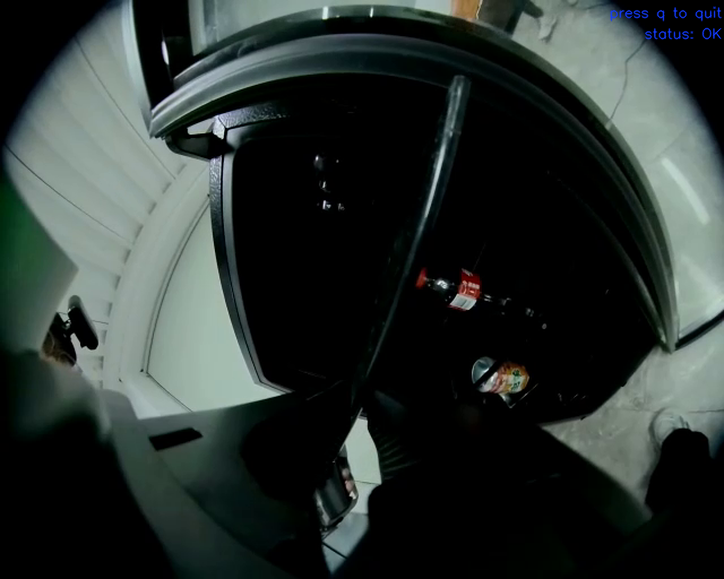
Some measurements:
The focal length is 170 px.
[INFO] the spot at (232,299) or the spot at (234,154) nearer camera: The spot at (234,154).
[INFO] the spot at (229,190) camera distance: 4.2 in.
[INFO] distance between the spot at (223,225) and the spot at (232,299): 3.5 in.
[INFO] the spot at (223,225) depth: 4.6 in.
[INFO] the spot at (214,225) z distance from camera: 4.8 in.
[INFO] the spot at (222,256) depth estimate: 5.2 in.
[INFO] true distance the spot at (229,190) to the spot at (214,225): 1.5 in.
